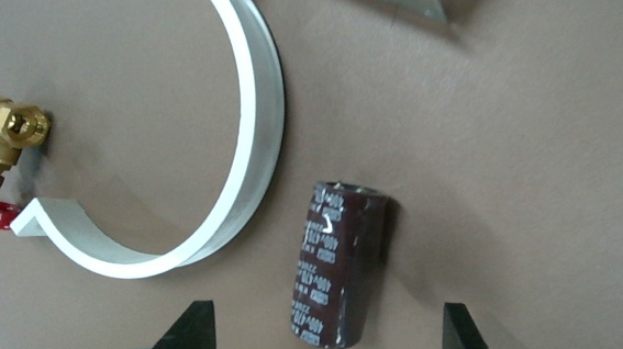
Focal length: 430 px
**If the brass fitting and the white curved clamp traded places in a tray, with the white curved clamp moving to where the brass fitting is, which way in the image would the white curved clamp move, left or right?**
left

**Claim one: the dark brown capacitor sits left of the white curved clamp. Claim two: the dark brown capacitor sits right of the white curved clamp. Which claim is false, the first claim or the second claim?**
the first claim

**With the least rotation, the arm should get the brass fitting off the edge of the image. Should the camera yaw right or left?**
right

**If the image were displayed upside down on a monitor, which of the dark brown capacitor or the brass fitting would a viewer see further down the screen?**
the brass fitting

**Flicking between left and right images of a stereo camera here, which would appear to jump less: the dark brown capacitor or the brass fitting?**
the brass fitting

